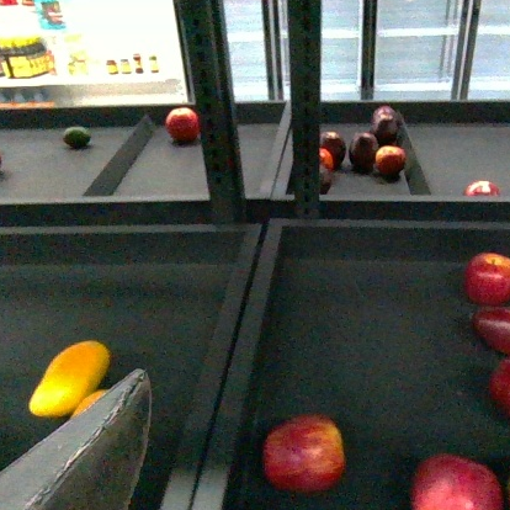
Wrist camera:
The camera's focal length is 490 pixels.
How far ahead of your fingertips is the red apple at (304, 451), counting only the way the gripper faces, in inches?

10.3in

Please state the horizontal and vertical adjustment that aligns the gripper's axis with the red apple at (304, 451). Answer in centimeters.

1.5cm to the left / 32.2cm down

